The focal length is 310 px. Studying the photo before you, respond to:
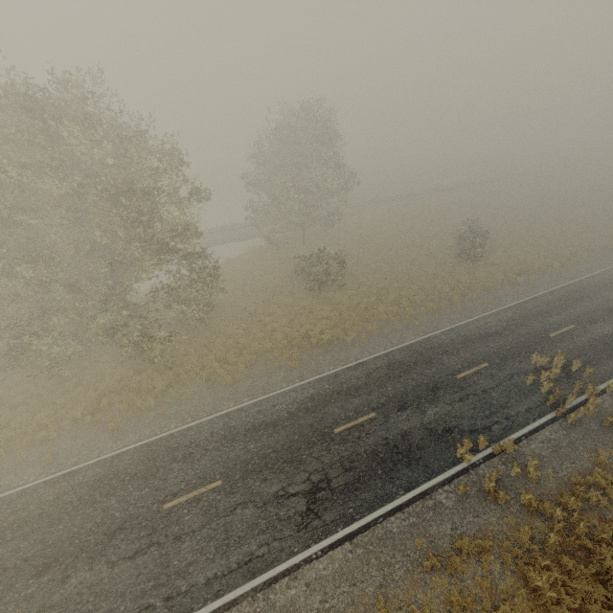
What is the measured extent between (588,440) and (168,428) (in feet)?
62.6

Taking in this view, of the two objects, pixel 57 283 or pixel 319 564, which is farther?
pixel 57 283

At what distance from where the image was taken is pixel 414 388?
1590cm

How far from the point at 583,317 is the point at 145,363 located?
92.6 feet

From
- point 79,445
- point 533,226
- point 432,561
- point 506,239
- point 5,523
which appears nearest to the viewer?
point 432,561

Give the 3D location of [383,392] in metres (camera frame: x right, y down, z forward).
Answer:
(3.99, 4.43, 15.84)

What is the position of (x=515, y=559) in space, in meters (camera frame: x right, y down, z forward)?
(6.77, 8.19, 9.91)

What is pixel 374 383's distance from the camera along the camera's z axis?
16406 mm

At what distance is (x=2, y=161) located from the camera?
12.3 meters

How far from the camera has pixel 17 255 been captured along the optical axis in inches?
585

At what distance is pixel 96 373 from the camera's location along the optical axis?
19.0 meters

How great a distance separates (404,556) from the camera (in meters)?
10.2

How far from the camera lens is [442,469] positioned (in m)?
12.4

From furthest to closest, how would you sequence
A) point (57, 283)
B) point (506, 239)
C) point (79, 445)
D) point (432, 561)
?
point (506, 239) > point (57, 283) > point (79, 445) > point (432, 561)

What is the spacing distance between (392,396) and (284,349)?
291 inches

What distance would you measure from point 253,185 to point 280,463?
26422 millimetres

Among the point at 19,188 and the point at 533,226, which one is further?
the point at 533,226

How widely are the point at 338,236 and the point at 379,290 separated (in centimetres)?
1521

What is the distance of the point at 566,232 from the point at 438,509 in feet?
114

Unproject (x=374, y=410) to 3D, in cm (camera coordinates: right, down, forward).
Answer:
(333, 505, 1490)

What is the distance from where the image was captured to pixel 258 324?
22.4 m

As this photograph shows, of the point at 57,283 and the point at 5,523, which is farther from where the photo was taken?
the point at 57,283
